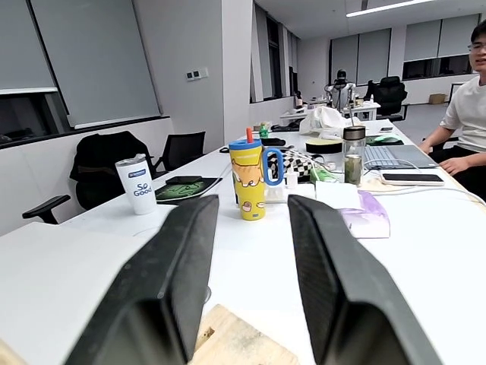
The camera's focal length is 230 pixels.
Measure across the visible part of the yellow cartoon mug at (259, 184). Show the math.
True size ≈ 20.4 cm
Edges: (254, 140), (264, 215)
Size in pixels = sqrt((264 - 254)^2 + (215 - 140)^2) = 76 px
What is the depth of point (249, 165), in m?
0.558
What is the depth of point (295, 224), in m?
0.087
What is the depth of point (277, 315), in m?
0.341
